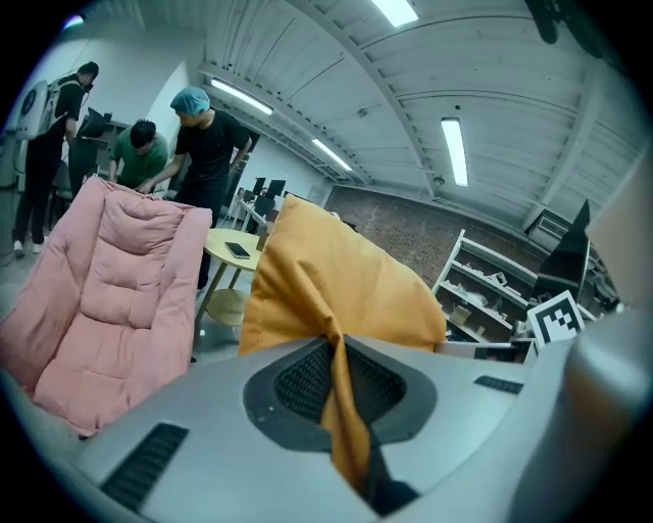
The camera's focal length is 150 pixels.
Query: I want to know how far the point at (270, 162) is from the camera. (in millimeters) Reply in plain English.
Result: The point at (270, 162) has a depth from the camera of 3799 mm.
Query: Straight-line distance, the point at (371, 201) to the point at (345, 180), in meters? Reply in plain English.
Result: As the crow flies, the point at (371, 201) to the point at (345, 180) is 1.433 m.
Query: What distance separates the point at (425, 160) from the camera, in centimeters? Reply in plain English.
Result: The camera sees the point at (425, 160) at a depth of 213.3 cm.
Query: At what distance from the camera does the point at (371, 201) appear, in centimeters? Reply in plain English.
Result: Along the camera's viewing axis, the point at (371, 201) is 419.3 cm out.
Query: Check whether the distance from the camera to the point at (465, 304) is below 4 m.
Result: yes
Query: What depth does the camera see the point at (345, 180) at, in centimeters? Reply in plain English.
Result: Measured from the camera, the point at (345, 180) is 490.2 cm away.
